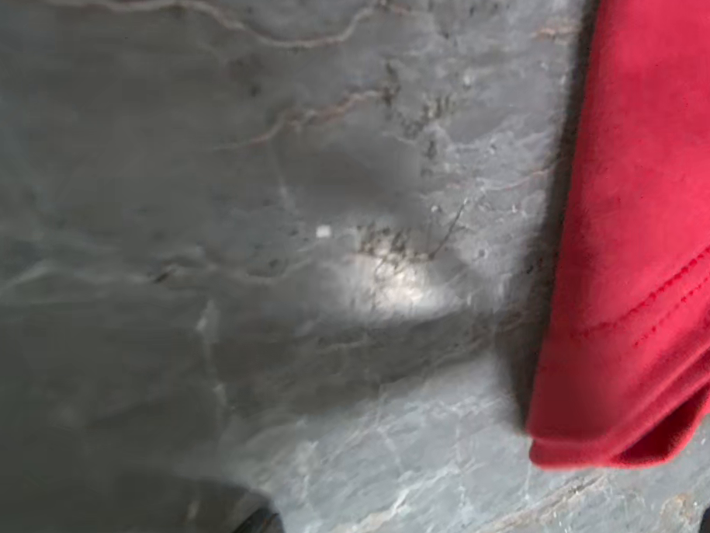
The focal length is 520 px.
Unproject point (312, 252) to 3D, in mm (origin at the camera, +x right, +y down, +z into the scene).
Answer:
(-6, -2, 86)

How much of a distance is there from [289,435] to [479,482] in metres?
0.050

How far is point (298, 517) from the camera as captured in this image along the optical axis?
0.349 ft

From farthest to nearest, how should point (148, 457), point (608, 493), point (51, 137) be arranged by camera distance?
point (608, 493) > point (148, 457) > point (51, 137)

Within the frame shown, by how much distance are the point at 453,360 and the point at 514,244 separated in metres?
0.025

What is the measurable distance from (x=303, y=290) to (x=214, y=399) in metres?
0.021

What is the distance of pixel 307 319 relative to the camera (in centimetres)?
9.0

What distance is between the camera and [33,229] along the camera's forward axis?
7.4 centimetres

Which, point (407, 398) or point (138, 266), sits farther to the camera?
point (407, 398)

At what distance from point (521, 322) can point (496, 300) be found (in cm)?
1.0

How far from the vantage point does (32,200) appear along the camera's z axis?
0.073m

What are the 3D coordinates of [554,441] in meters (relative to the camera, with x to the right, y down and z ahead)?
(0.043, 0.035, 0.105)

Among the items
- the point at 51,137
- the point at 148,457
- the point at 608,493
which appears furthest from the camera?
the point at 608,493

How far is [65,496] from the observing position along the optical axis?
89 millimetres

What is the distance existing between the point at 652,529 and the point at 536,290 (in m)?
0.123

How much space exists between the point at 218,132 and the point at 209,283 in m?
0.020

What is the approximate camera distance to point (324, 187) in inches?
3.25

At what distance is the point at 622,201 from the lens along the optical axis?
9.1cm

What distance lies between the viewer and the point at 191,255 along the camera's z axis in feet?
0.265

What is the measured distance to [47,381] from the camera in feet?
0.269

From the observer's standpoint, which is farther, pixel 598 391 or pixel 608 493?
pixel 608 493

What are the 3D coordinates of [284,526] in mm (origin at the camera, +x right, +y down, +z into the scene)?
(-11, 45, 105)
